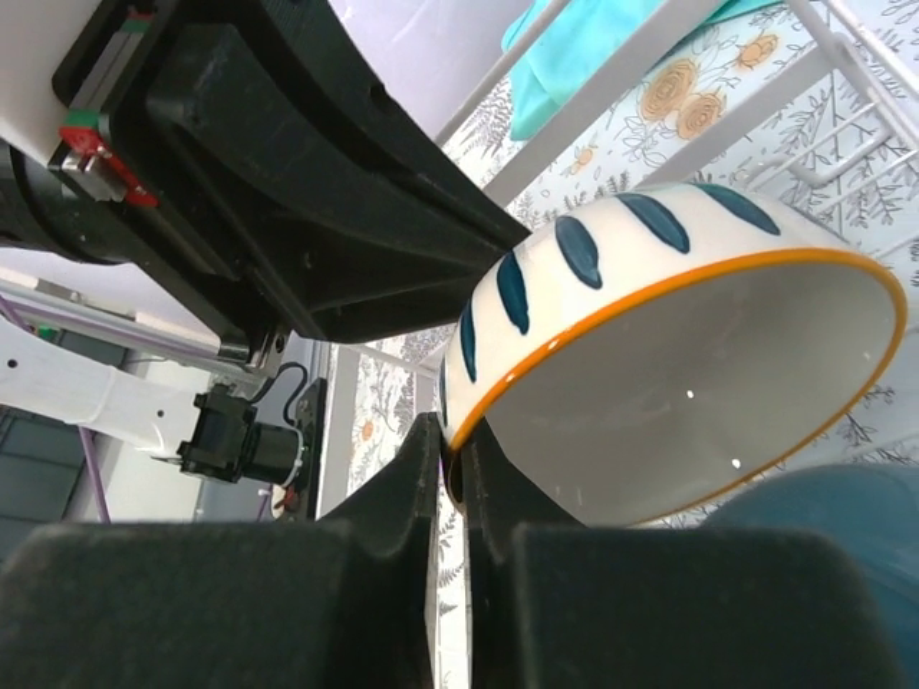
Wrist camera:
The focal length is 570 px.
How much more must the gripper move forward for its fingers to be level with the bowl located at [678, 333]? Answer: around 0.031 meters
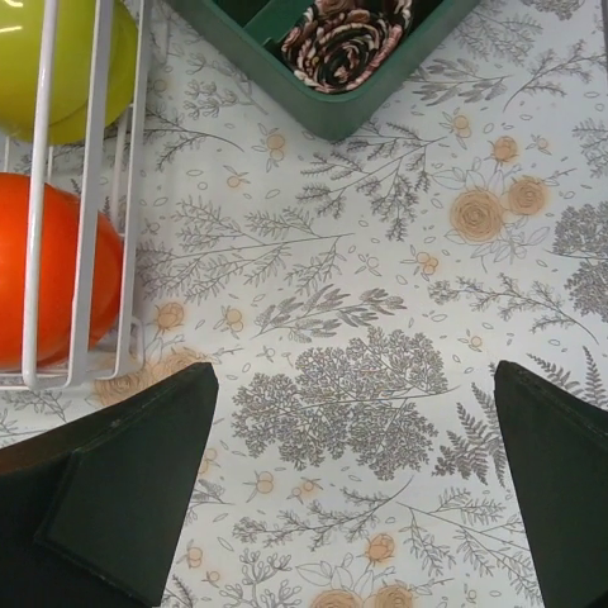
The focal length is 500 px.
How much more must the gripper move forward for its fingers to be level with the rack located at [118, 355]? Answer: around 0.093 meters
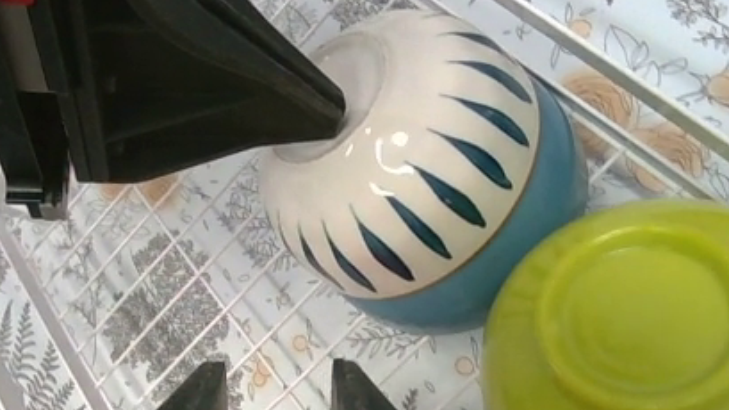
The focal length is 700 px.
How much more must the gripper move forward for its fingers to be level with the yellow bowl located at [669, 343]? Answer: around 0.019 meters
